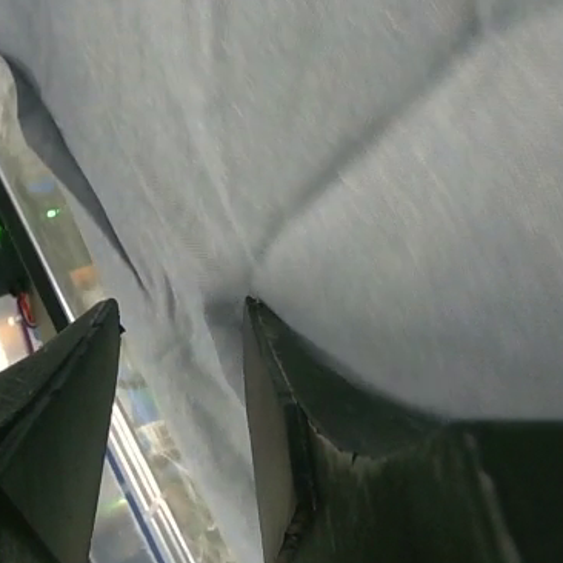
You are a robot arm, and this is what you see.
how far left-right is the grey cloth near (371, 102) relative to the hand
right 3.1 centimeters
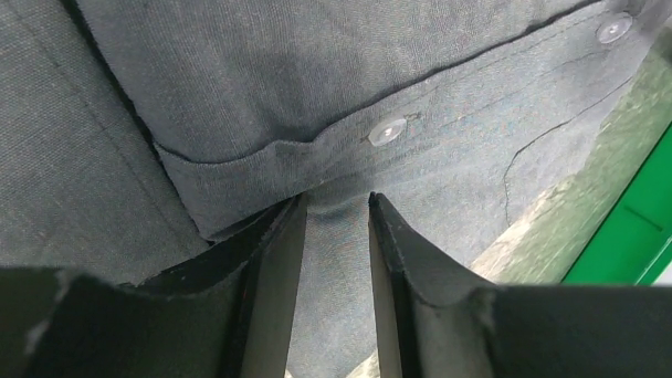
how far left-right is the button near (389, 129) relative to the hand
right 1.9 centimeters
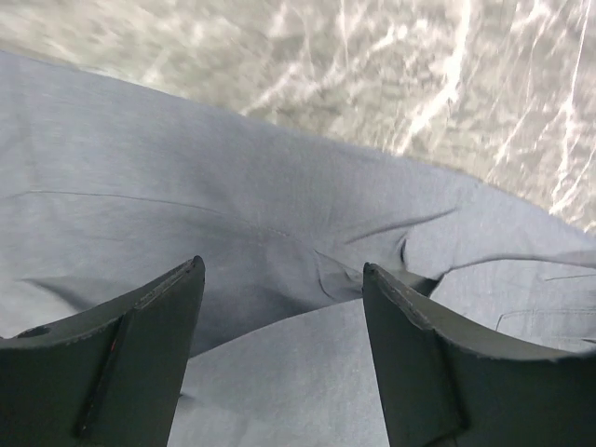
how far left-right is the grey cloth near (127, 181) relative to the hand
left 8.5 centimeters
